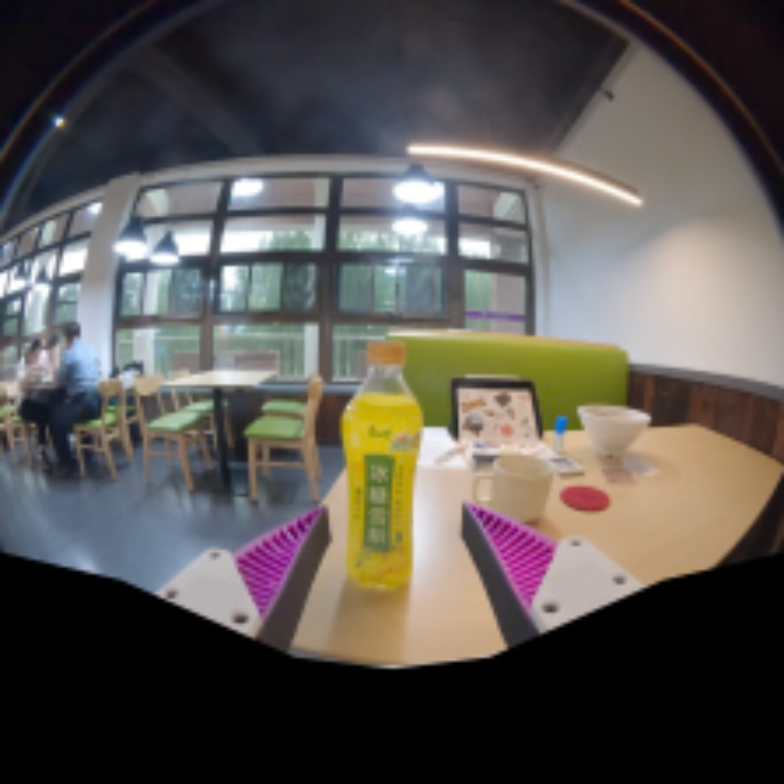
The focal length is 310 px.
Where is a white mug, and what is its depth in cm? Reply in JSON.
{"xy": [519, 484], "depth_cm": 35.5}
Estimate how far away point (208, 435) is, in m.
2.165
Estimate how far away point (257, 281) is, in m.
3.042
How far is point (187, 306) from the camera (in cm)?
286.6
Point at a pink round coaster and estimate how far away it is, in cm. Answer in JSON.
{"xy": [586, 498], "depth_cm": 40.6}
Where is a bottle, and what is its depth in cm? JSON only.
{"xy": [383, 421], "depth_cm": 21.5}
